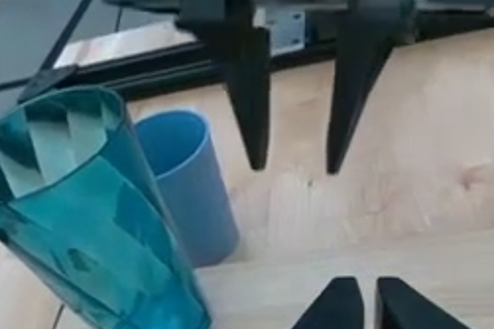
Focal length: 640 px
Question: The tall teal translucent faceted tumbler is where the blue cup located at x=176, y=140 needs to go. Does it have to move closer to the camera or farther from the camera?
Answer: Closer

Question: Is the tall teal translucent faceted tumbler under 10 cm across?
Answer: Yes

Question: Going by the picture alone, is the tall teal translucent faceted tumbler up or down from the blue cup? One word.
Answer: Down

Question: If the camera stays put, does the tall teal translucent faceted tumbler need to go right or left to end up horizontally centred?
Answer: Right

